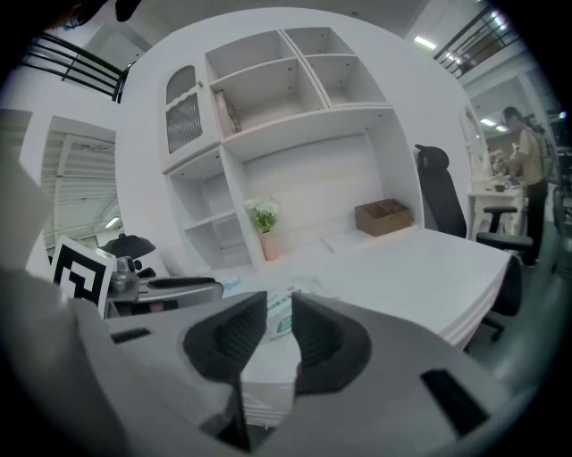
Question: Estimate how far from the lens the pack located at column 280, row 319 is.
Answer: 20.4cm

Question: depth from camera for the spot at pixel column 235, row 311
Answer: 7.2cm

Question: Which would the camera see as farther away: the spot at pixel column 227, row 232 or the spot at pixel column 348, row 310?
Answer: the spot at pixel column 227, row 232

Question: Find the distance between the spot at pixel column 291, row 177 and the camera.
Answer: 64.0cm

